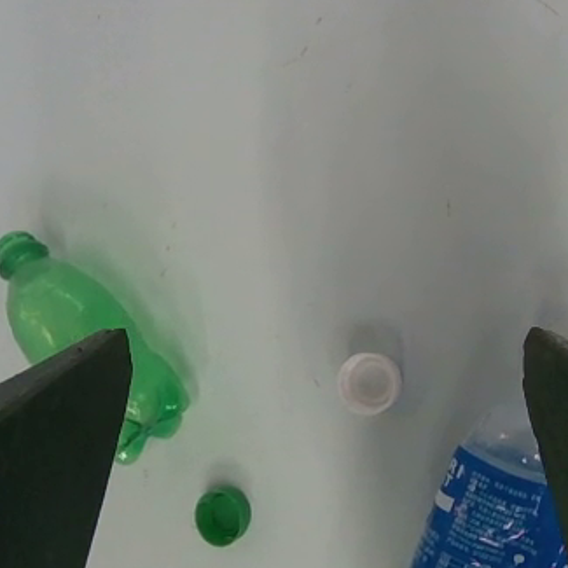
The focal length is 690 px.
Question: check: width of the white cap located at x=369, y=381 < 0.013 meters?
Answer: no

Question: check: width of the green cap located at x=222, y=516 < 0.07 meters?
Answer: yes

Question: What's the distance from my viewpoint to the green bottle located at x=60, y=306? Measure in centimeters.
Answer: 38.3 centimeters

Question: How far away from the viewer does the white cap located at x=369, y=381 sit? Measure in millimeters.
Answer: 349 millimeters

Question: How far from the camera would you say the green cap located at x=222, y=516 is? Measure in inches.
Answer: 15.1 inches

